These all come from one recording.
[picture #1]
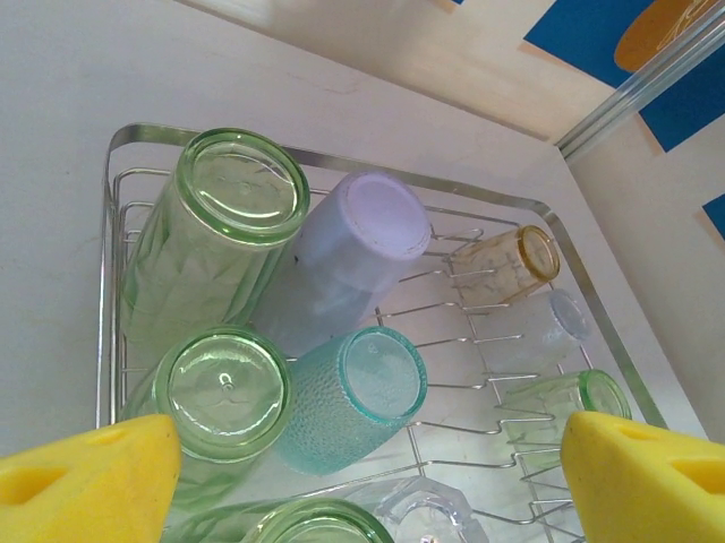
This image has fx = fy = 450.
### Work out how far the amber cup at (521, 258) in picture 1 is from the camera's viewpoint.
39.7 centimeters

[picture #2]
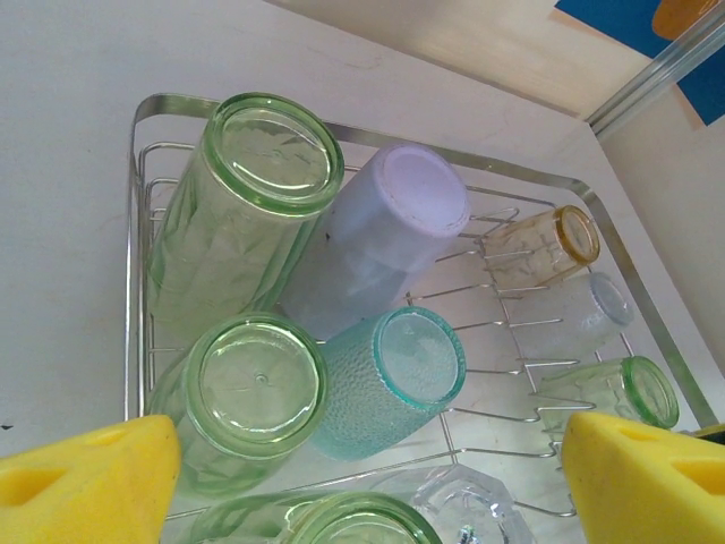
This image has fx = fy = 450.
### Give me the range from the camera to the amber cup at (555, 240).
37.8 centimeters

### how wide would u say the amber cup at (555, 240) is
6.5 centimeters

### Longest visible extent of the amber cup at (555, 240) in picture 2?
11.1 centimeters

